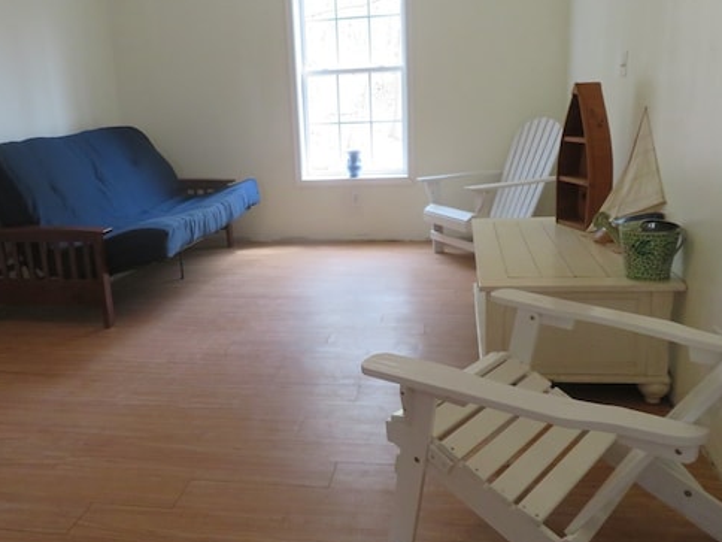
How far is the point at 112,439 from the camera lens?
2.09m

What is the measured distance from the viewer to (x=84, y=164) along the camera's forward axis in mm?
3821

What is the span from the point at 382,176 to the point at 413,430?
141 inches

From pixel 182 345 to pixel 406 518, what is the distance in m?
1.67

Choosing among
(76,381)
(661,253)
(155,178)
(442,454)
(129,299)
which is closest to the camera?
(442,454)

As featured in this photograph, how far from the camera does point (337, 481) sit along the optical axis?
1.84 meters

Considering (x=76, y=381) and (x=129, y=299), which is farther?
(x=129, y=299)

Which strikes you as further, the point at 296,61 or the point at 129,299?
the point at 296,61

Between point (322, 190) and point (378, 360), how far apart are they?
144 inches

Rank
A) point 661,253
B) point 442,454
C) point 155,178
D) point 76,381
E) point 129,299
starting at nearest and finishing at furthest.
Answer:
point 442,454, point 661,253, point 76,381, point 129,299, point 155,178

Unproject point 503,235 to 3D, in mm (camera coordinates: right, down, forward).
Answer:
(595, -150, 2814)

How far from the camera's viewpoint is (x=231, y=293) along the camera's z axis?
12.1 feet

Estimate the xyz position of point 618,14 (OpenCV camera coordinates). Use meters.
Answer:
(1.15, -1.15, 3.04)

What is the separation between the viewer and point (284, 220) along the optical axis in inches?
196

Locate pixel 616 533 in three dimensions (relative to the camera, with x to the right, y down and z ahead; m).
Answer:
(0.61, 0.63, 1.60)

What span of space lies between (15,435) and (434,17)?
3647mm

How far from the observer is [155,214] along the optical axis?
3.97 metres

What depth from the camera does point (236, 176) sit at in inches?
195

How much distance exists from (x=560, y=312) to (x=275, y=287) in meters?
2.39

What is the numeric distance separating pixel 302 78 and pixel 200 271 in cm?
163

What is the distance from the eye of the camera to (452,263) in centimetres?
420

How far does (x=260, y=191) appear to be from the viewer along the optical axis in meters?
4.97

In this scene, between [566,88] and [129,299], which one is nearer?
[129,299]
